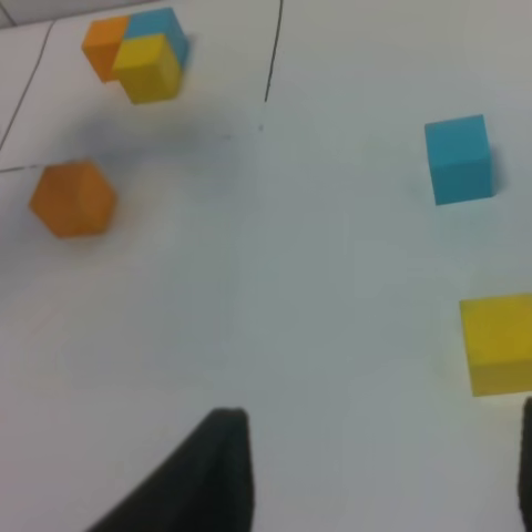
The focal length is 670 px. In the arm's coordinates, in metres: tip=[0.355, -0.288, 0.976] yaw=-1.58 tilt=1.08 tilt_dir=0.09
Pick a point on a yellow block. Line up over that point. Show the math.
Yellow block: pixel (501, 345)
Where the gripper would land: below the picture
Offset right in the picture ~ 0.041 m
Offset up in the picture ~ 0.139 m
Picture right, in the arm's axes = (cos(yaw), sin(yaw)) = (cos(-1.58), sin(-1.58)) = (-0.009, -1.000)
Picture up, in the arm's axes = (-sin(yaw), cos(yaw)) = (1.000, -0.009)
Move = offset right * picture right + offset up * picture up = 0.041 * (-0.009, -1.000) + 0.139 * (1.000, -0.009) = (0.139, -0.042) m
New position = tip + move = (0.355, -0.288) + (0.139, -0.042) = (0.494, -0.330) m
Length of the move = sqrt(0.139**2 + (-0.042)**2) = 0.145 m
Lined up before the move (within 0.02 m)? 0.145 >= 0.02, so no
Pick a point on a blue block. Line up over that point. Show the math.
Blue block: pixel (460, 159)
Where the gripper would land: below the picture
Offset right in the picture ~ 0.034 m
Offset up in the picture ~ 0.274 m
Picture right, in the arm's axes = (cos(yaw), sin(yaw)) = (cos(-1.58), sin(-1.58)) = (-0.009, -1.000)
Picture up, in the arm's axes = (-sin(yaw), cos(yaw)) = (1.000, -0.009)
Move = offset right * picture right + offset up * picture up = 0.034 * (-0.009, -1.000) + 0.274 * (1.000, -0.009) = (0.274, -0.036) m
New position = tip + move = (0.355, -0.288) + (0.274, -0.036) = (0.629, -0.324) m
Length of the move = sqrt(0.274**2 + (-0.036)**2) = 0.276 m
Lined up before the move (within 0.02 m)? 0.276 >= 0.02, so no
